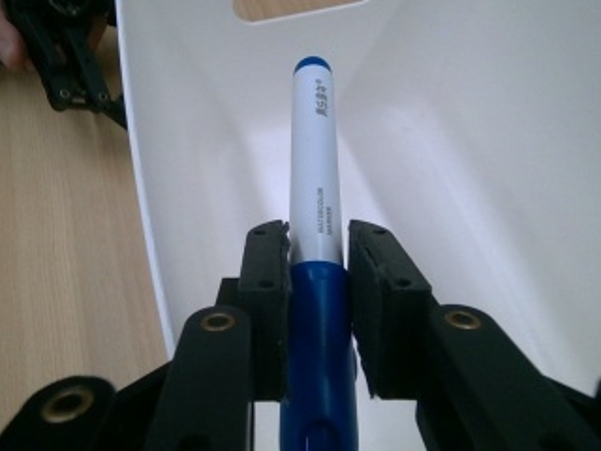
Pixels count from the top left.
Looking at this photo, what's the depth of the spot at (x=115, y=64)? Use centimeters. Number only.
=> 31.4
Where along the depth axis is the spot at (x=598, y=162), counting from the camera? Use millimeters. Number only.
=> 181
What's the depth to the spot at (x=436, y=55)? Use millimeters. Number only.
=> 250
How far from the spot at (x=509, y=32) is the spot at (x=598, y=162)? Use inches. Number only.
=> 3.0
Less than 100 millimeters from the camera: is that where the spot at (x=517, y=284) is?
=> No
